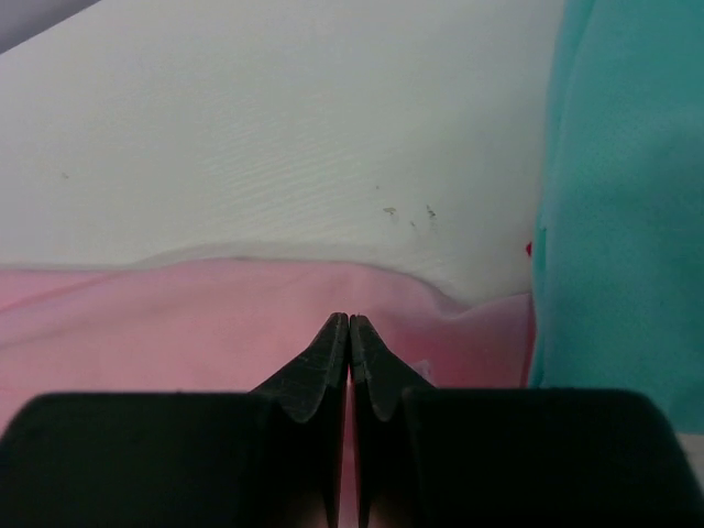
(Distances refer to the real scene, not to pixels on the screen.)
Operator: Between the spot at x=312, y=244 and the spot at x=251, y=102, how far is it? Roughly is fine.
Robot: Best guess: 0.08 m.
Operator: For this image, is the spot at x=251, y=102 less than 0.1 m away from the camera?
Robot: No
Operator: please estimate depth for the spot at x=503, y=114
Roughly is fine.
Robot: About 0.17 m from the camera.
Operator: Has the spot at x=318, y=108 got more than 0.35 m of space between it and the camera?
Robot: No
